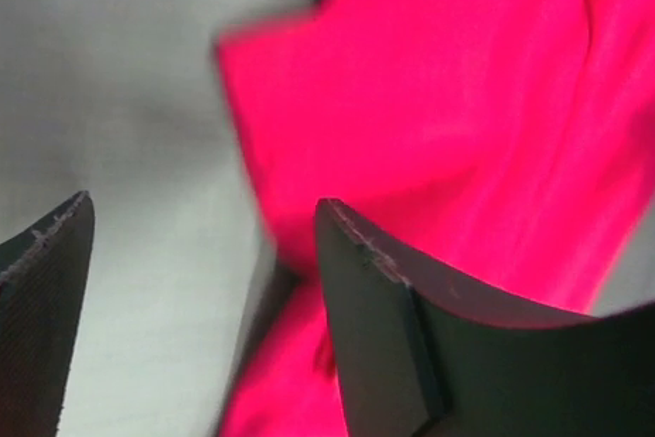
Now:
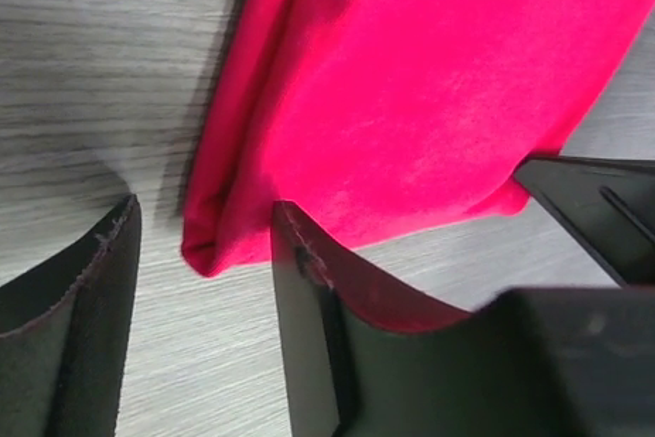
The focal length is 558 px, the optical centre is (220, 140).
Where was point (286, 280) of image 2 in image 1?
on the gripper
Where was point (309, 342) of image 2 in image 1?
on the gripper
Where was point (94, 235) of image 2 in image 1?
on the gripper
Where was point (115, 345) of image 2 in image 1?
on the gripper
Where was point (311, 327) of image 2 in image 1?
on the gripper
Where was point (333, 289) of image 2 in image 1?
on the gripper
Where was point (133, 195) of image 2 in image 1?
on the gripper
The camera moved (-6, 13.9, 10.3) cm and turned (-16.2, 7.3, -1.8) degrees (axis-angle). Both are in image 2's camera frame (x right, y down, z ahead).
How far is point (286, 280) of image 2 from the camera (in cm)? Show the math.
Same point in image 1: it moves with the camera, so can't triangulate
Estimated depth ≈ 11.4 cm
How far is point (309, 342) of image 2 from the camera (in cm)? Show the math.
Same point in image 1: it moves with the camera, so can't triangulate
Estimated depth ≈ 8.8 cm
